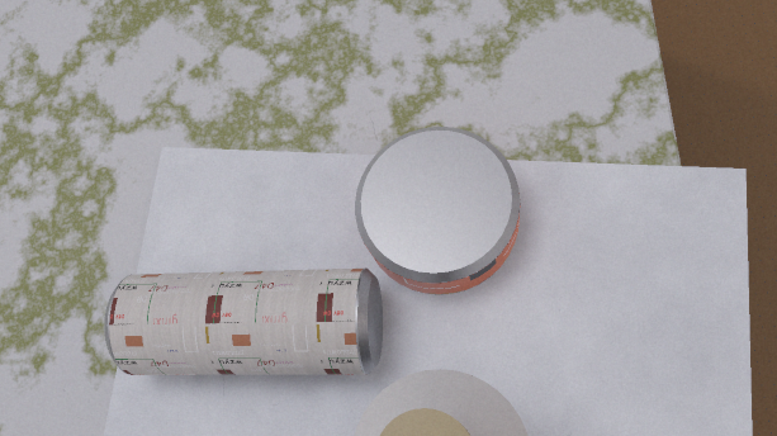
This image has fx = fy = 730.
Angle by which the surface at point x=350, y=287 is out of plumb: 62°
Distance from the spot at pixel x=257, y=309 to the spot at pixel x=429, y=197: 10.2 cm
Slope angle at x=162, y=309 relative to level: 4°
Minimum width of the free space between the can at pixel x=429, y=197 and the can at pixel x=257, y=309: 0.6 cm
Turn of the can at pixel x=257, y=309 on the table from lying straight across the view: 1°
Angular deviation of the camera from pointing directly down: 21°
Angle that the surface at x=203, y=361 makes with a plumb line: 33°
